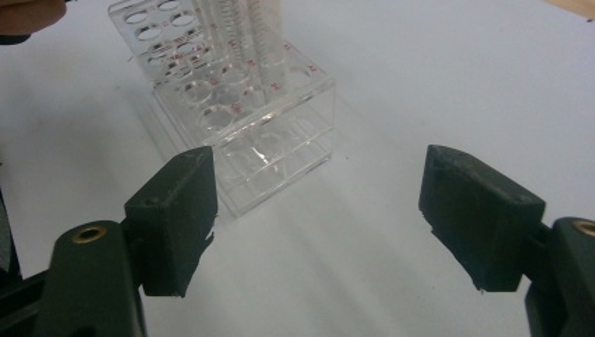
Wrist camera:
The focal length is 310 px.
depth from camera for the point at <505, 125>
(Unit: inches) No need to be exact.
Looks like 9 in.
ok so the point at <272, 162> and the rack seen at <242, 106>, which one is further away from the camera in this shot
The point at <272, 162> is more distant.
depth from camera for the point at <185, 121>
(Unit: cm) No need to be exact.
Roughly 16 cm from the viewpoint.
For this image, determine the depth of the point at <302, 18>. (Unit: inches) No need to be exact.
Somewhere near 12 in.
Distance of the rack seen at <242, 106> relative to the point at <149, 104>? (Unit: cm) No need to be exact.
I get 14 cm.
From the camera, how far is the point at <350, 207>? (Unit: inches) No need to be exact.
I'd estimate 8 in.
